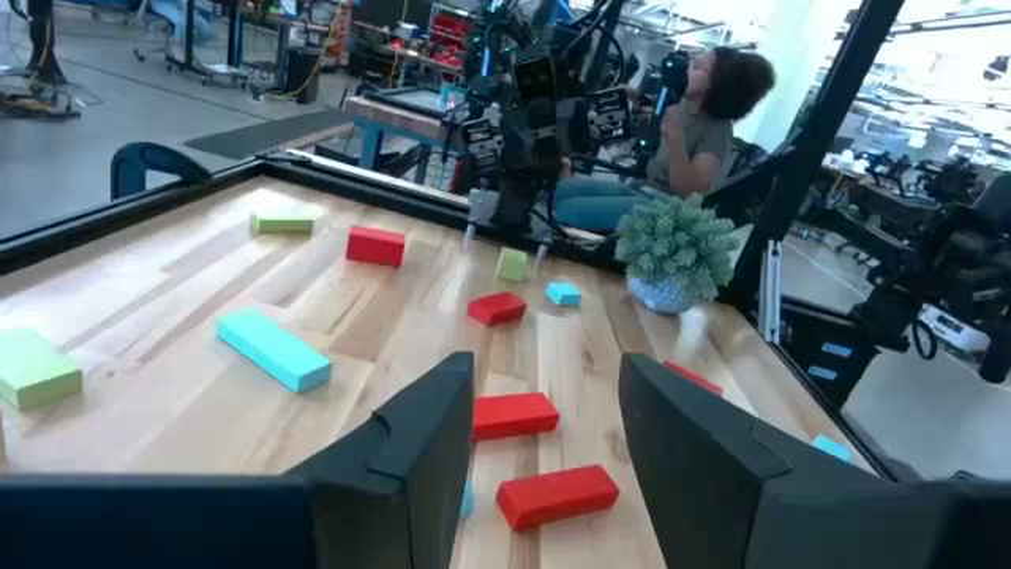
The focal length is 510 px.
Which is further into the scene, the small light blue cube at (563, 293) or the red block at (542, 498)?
small light blue cube

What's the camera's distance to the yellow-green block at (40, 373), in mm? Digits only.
279

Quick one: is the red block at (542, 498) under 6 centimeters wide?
yes

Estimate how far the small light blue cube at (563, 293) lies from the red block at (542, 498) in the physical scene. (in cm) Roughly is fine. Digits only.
32

